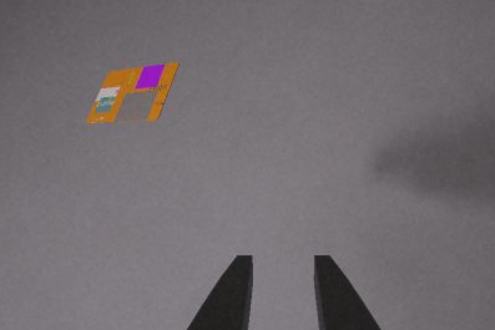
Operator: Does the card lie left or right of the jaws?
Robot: Left
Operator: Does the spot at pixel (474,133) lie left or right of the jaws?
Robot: Right
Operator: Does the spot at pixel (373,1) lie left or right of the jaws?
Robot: Right
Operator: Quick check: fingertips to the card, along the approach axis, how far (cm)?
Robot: 22.1 centimetres
